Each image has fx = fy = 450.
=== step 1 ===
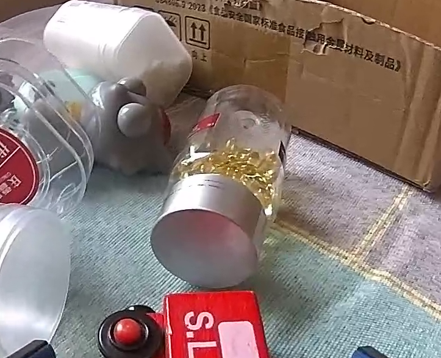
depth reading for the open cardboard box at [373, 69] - 21.1 cm
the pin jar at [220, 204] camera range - 15.3 cm
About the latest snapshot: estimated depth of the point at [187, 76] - 29.0 cm
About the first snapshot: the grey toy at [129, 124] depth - 21.0 cm
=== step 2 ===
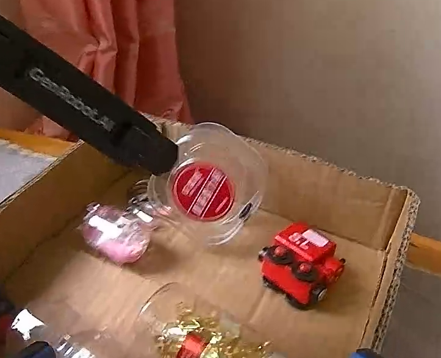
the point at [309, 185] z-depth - 35.0 cm
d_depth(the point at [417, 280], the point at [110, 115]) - 19.4 cm
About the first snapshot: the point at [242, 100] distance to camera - 20.4 cm
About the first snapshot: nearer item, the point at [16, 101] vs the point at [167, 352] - the point at [167, 352]
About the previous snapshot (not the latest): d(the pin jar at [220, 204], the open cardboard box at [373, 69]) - 11.4 cm
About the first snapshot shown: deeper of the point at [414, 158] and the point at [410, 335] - the point at [414, 158]
